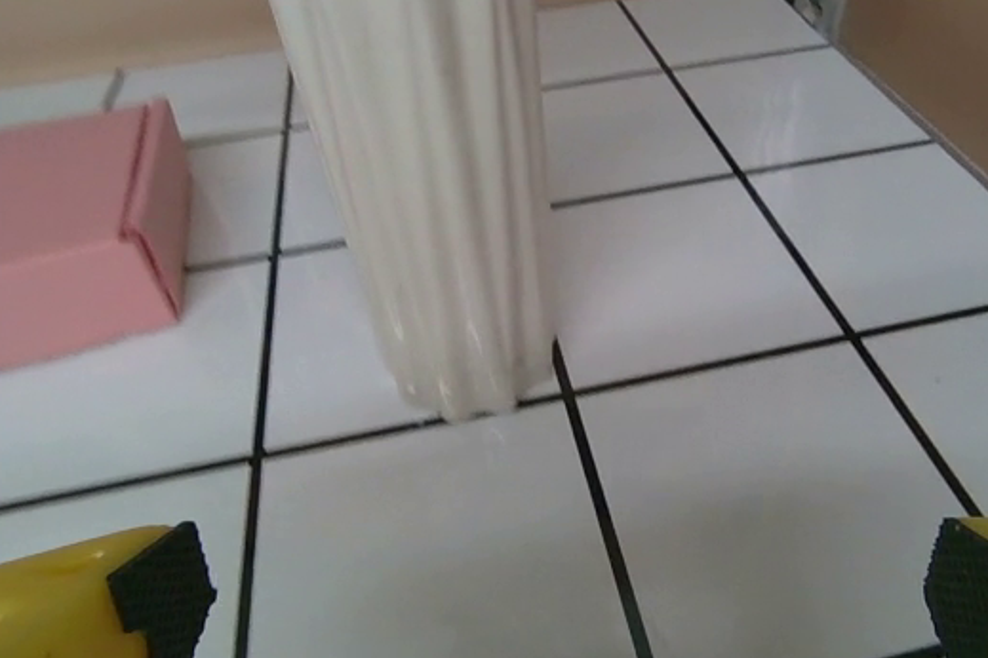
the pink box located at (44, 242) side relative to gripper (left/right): Left
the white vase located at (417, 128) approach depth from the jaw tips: 97 millimetres
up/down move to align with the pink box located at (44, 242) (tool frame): Down by 26 millimetres
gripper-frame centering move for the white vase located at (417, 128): Left by 32 millimetres and up by 30 millimetres
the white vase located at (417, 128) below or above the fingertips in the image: Above
